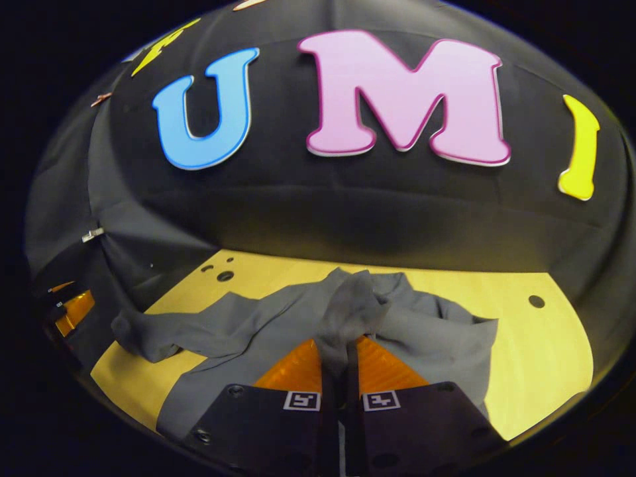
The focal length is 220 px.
So how far away from us is the surface at (460,135) in this picture (cm)? Use a full sentence. The surface at (460,135) appears at a camera distance of 25.5 cm.
Of the two, the surface at (354,385) and the surface at (309,136), which one is farther back? Use a full sentence. Of the surface at (354,385) and the surface at (309,136), the more distant from the viewpoint is the surface at (309,136).
I need to know if the surface at (364,354) is closer than 4.1 cm to the camera. Yes or no? no
Is the separation between the surface at (393,299) and the camera under 30 cm? Yes or no? no
Need depth of the surface at (352,231) from the camera. Give it in cm. Use a full sentence. The camera sees the surface at (352,231) at a depth of 46.3 cm.
